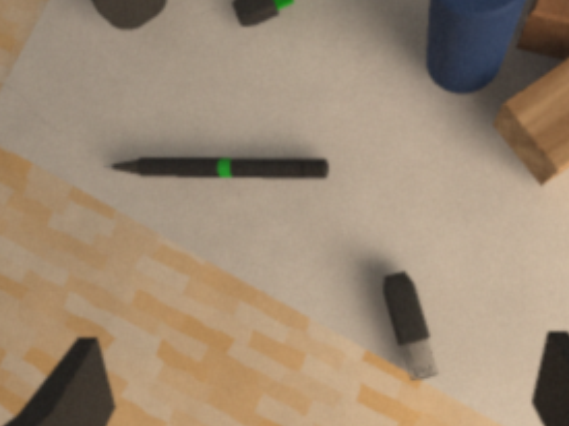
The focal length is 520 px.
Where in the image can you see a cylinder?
[474, 5]

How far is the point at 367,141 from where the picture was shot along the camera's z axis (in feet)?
0.784

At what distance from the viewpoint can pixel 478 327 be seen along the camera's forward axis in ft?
0.701

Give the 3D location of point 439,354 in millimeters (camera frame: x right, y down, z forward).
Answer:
(67, 61, 216)

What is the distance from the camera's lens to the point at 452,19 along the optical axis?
0.176 meters

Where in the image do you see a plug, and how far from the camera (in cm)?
(261,3), 25.3 cm

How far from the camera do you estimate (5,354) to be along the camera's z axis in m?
0.268

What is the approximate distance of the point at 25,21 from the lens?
298 millimetres

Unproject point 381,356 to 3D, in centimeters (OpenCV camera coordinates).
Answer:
(4.3, 6.3, 22.2)

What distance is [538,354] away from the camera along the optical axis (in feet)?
0.677

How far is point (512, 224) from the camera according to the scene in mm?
217

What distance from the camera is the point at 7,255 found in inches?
10.92

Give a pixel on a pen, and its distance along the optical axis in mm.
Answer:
(226, 168), 244 mm
